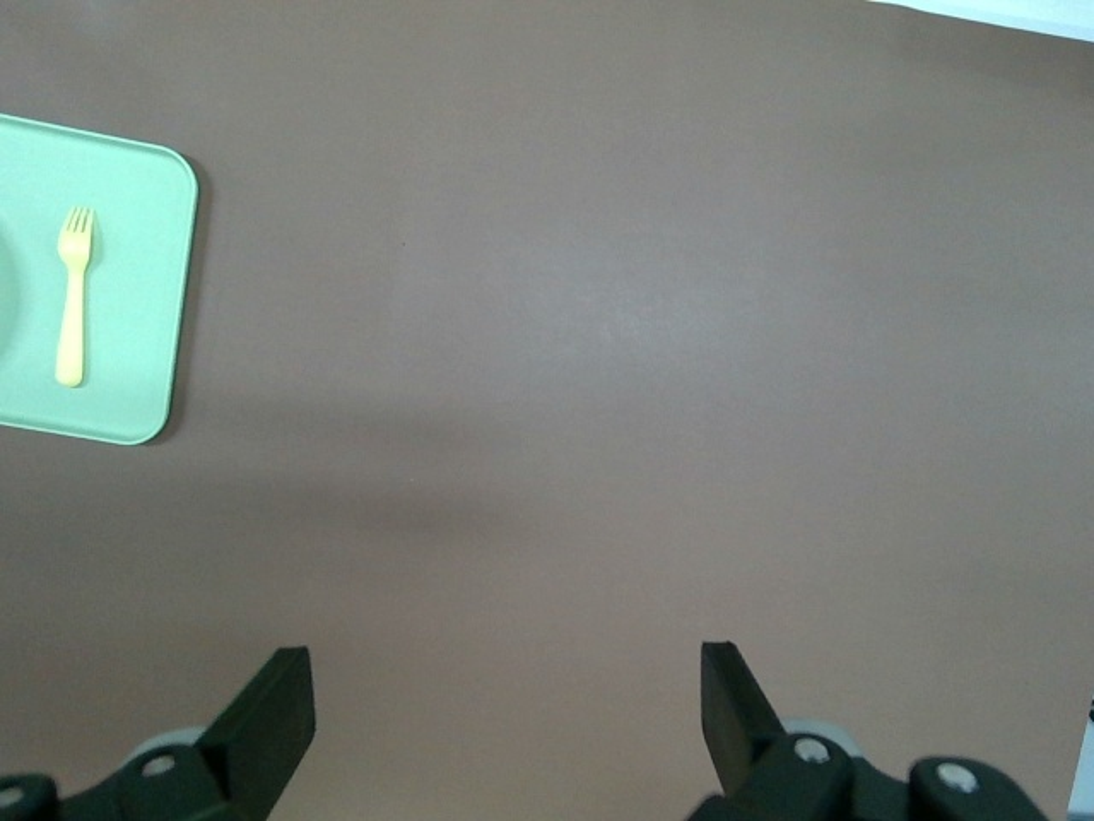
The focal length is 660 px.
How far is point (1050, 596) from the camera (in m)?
0.666
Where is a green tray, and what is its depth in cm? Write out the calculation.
Location: (139, 187)
Edge pixels: (62, 432), (101, 136)
Size in pixels = √((101 − 62)² + (432 − 136)²) = 299 px
Actual size ≈ 26.5 cm
Distance from the camera = focal length × actual size / size in pixels = 660 × 26.5 / 299 = 58.5 cm
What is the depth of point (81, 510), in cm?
60.5
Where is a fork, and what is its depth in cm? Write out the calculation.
Location: (74, 243)
Edge pixels: (65, 385), (77, 208)
Size in pixels = √((77 − 65)² + (385 − 208)²) = 177 px
Actual size ≈ 15.7 cm
Distance from the camera = focal length × actual size / size in pixels = 660 × 15.7 / 177 = 58.5 cm
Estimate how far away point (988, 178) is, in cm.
62.1
